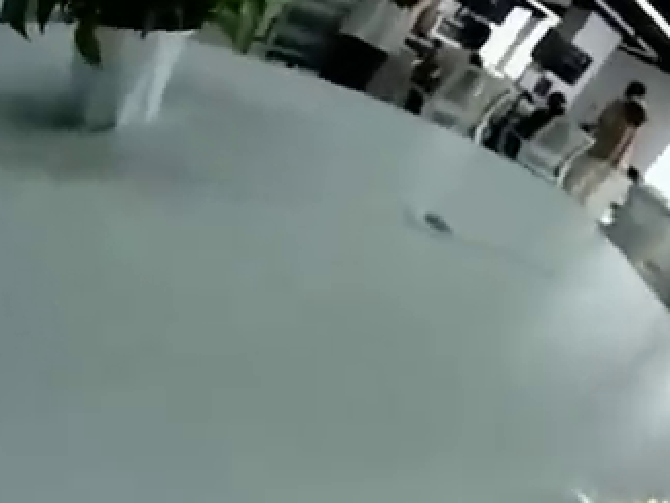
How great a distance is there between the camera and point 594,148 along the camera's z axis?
318.4cm

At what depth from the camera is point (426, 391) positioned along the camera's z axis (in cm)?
32.2

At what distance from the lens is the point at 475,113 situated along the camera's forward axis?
106.03 inches

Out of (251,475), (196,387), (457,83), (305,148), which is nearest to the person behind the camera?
(251,475)

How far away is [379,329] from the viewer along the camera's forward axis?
1.186ft

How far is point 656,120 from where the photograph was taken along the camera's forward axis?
471.4 centimetres

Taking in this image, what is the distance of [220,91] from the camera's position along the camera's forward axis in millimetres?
683

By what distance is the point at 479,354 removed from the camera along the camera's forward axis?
38.7 cm

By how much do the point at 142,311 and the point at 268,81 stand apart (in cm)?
65.7

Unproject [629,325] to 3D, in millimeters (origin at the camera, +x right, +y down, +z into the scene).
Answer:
(493, 114, 606)

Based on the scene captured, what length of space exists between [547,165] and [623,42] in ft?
13.941

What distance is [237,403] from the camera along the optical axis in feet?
0.841

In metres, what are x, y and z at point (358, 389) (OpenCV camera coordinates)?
(0.015, 0.097, 0.301)

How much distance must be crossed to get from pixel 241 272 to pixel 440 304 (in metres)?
0.202

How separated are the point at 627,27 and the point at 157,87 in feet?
21.124

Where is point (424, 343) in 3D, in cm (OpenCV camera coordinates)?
(7.7, 8.1, 36.8)

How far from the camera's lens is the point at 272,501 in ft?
0.691

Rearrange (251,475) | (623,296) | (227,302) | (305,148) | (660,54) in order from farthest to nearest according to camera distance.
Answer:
(660,54) → (623,296) → (305,148) → (227,302) → (251,475)

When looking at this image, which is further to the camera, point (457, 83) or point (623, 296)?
point (457, 83)

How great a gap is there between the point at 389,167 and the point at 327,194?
7.58 inches

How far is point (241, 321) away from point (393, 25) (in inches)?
100.74

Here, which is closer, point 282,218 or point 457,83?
point 282,218
